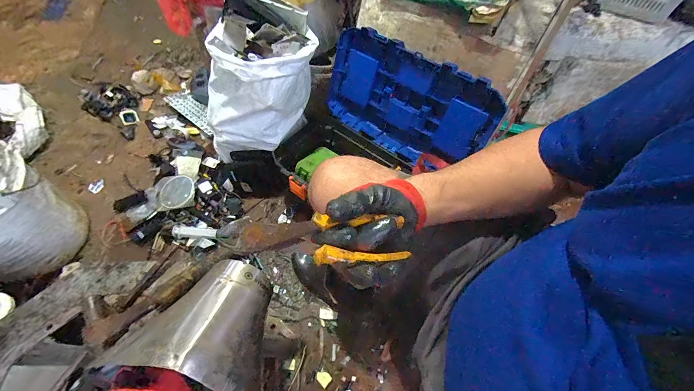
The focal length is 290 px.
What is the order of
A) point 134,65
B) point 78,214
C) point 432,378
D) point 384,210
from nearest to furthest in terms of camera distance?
1. point 384,210
2. point 432,378
3. point 78,214
4. point 134,65

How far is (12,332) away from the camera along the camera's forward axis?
44.4 cm

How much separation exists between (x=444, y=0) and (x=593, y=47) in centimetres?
37.5

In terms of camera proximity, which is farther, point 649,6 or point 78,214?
point 78,214

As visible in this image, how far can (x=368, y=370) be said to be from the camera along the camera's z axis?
745 millimetres

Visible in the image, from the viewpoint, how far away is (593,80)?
30.01 inches

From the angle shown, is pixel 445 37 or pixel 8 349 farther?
pixel 445 37

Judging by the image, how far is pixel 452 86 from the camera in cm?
70.9

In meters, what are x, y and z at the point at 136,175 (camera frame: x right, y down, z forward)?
(-0.720, -0.067, 1.006)

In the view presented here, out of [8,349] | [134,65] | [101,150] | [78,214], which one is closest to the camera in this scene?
[8,349]

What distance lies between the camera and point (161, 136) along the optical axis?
110.9 centimetres

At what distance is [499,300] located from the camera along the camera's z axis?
384 mm

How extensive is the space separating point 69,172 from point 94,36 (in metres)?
0.813

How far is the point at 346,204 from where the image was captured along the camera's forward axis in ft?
0.879

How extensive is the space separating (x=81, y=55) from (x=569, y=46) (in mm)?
1861

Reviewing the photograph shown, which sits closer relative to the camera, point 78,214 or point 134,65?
point 78,214

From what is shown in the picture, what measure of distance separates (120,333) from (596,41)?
1106mm

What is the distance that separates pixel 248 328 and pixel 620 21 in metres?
0.987

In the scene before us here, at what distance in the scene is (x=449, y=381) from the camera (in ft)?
1.194

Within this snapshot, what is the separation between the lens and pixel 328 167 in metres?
0.437

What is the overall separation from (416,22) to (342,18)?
246 mm

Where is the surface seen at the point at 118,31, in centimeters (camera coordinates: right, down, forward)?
(-110.7, -79.4, 142.6)

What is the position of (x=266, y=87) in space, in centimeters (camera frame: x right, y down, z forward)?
(-19.2, -25.9, 70.4)
